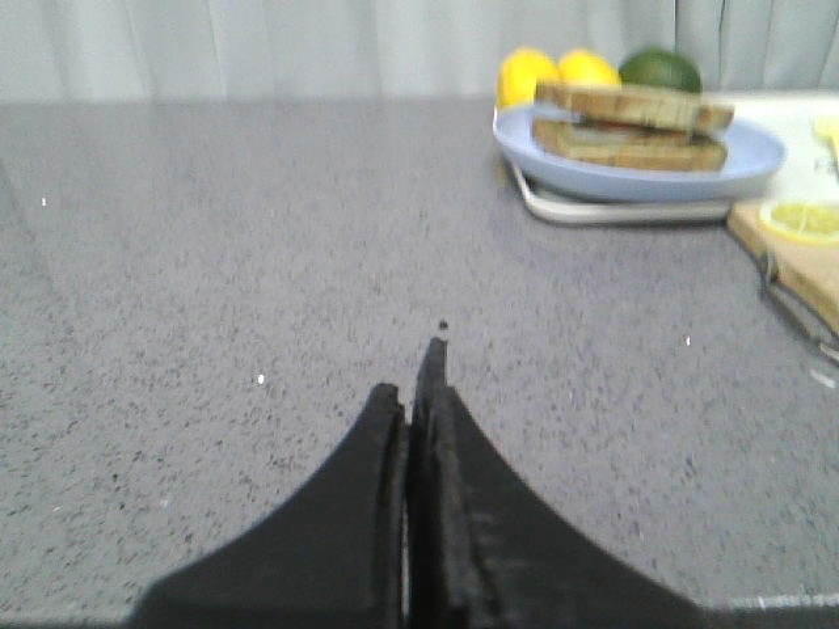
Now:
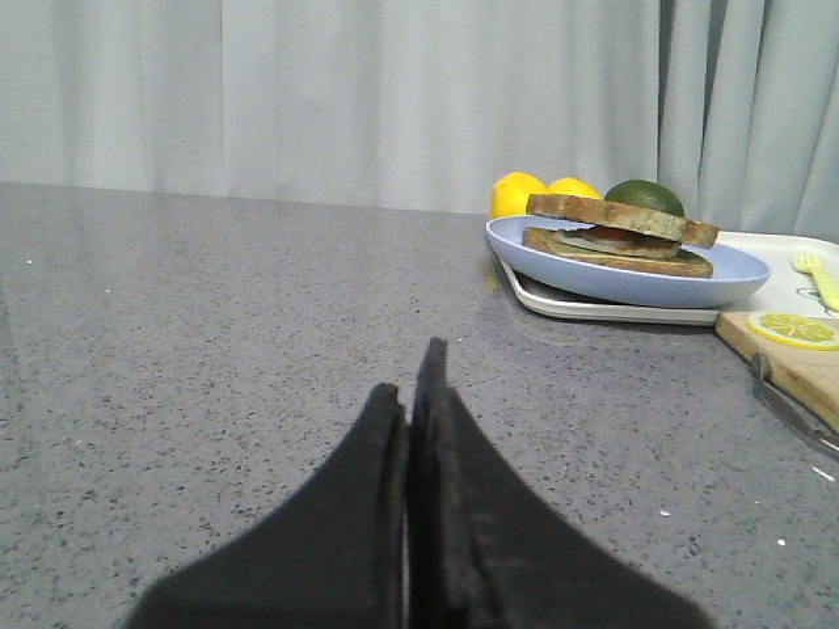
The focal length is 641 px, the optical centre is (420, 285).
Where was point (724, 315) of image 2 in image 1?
[735, 209]
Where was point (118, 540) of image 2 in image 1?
[169, 499]
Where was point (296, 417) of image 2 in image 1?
[318, 360]
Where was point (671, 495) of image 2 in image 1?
[672, 417]
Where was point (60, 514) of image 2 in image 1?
[116, 477]
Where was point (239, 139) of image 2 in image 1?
[230, 38]
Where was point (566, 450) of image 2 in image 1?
[573, 375]
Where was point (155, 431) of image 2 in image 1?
[189, 385]
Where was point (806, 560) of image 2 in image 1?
[795, 475]
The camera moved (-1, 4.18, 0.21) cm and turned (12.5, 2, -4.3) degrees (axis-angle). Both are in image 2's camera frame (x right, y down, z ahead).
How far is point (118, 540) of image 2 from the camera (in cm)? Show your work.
Same point in image 1: (169, 499)
Lens distortion: small
Corrected for the turn = (169, 499) rotated by (-12.5, -2, 4.3) degrees = (92, 651)
Disparity in y = 651 - 540 = 111 px
Pixels from centre = 651 - 285 = 366 px
Depth = (focal length * move down - pixels from centre * move ahead) / disparity = (641 * 4.18 - 366 * 0.21) / 111 = (2679.38 - 76.86) / 111 = 2602.52 / 111 = 23.4 cm
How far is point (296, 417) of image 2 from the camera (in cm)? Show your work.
Same point in image 1: (318, 360)
Lens distortion: small
Corrected for the turn = (318, 360) rotated by (-12.5, -2, 4.3) degrees = (278, 499)
Disparity in y = 499 - 417 = 82 px
Pixels from centre = 499 - 285 = 214 px
Depth = (focal length * move down - pixels from centre * move ahead) / disparity = (641 * 4.18 - 214 * 0.21) / 82 = (2679.38 - 44.94) / 82 = 2634.44 / 82 = 32.1 cm
